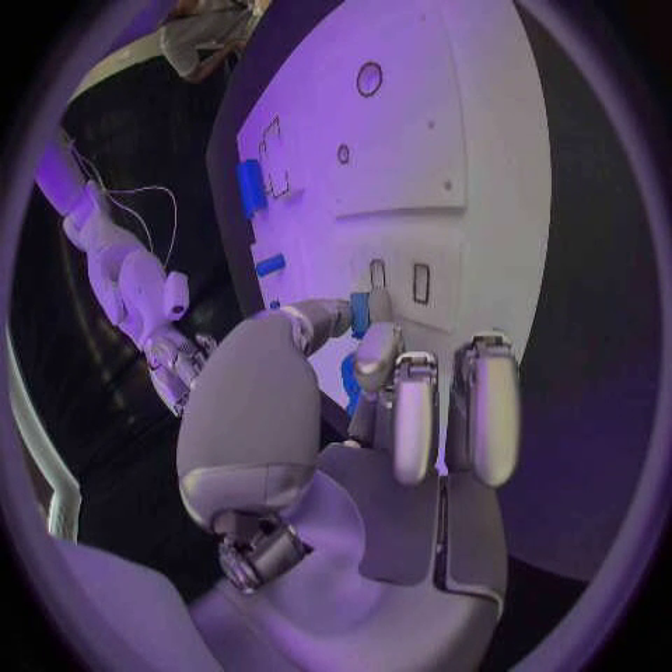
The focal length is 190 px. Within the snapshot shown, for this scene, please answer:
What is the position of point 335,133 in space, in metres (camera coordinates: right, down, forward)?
(-0.003, -0.133, 0.124)

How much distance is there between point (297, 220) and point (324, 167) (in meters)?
0.071

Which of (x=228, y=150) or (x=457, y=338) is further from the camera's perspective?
(x=228, y=150)

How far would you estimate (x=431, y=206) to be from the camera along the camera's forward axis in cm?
9.9

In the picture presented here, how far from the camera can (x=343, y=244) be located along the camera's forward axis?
0.555ft

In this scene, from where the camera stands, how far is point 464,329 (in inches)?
4.65

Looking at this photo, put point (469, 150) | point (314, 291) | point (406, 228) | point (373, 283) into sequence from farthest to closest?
point (314, 291)
point (373, 283)
point (406, 228)
point (469, 150)

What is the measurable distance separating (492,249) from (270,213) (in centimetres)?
26.9

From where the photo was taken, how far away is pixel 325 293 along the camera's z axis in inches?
8.58

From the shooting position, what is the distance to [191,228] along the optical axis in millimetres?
495

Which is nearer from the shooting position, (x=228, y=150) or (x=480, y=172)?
(x=480, y=172)

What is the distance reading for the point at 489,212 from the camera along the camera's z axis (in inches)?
3.13

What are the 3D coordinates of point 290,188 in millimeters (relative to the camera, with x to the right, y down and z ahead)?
(-50, -122, 172)

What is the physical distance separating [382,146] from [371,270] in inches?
3.12

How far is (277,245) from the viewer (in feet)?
0.835

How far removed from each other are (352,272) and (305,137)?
0.120 meters

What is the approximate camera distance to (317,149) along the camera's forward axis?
0.143 metres

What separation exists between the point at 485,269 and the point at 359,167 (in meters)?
0.106

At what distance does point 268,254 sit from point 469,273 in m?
0.275

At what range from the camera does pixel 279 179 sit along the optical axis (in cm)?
17.6

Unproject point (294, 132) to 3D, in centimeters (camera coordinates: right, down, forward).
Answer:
(-4.5, -16.6, 14.9)

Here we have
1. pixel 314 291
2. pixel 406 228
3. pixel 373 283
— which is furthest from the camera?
pixel 314 291
